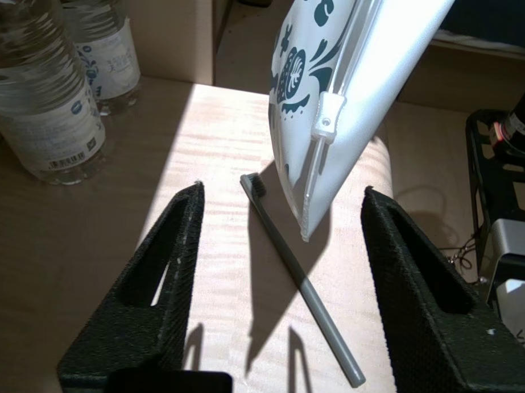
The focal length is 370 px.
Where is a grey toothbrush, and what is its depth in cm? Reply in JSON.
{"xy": [251, 180], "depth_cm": 30.9}
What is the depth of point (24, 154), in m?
0.263
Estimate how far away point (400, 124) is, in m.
1.385
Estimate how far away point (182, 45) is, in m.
0.344
